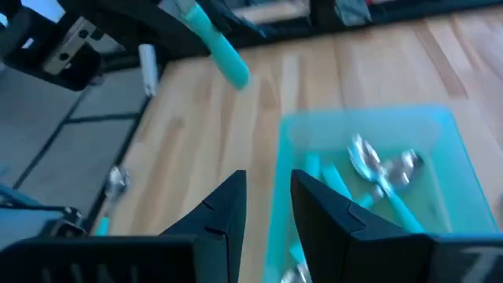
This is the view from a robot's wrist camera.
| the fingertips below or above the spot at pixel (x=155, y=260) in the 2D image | above |
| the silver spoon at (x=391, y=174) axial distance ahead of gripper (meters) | 0.170 |
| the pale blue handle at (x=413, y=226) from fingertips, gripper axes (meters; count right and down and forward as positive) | [0.158, 0.120, 0.120] |
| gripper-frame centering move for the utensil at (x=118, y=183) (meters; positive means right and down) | [-0.219, 0.148] |
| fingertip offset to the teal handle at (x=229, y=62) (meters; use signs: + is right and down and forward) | [-0.025, -0.044, 0.094] |
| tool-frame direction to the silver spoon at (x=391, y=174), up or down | down |
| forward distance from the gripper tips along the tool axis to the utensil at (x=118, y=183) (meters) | 0.256 |
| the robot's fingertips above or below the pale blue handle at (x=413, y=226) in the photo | above |
